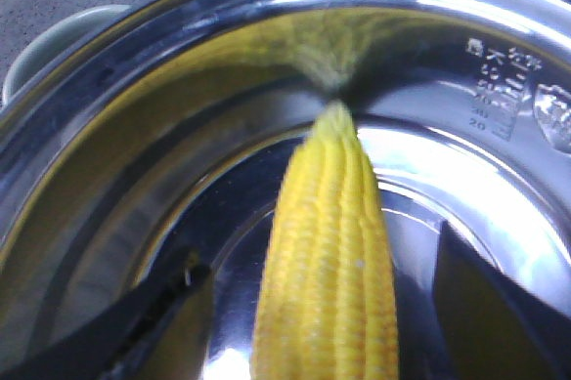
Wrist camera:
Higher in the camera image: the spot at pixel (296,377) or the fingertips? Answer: the fingertips
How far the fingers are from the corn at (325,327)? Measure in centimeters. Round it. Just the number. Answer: 2
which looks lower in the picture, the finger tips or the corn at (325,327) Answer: the corn at (325,327)
